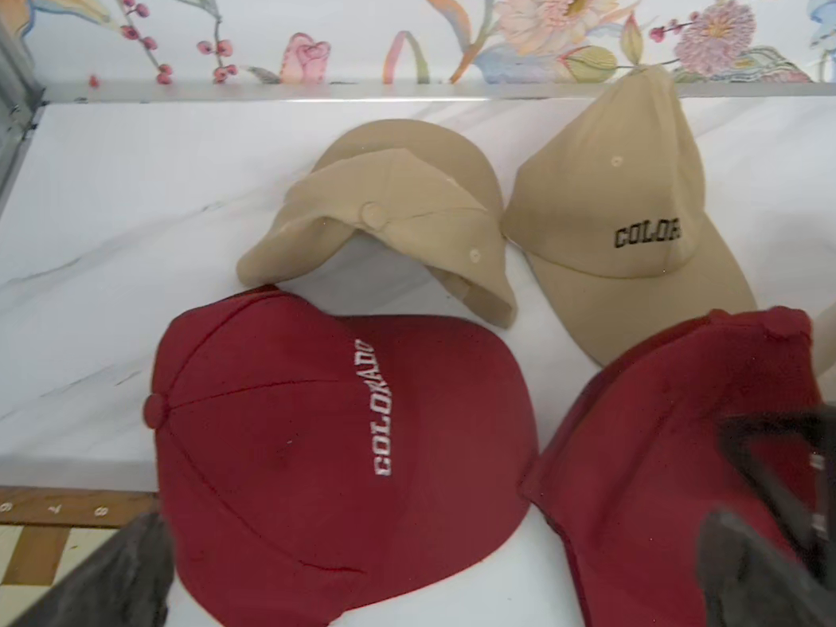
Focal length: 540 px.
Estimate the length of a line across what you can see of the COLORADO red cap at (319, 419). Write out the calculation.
Actual size ≈ 18.8 cm
Edge pixels: (247, 292), (415, 589)
Apparent size = √((415 - 247)² + (589 - 292)²) = 341 px
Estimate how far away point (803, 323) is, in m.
0.262
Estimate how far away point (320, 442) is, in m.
0.269
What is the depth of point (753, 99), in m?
0.592
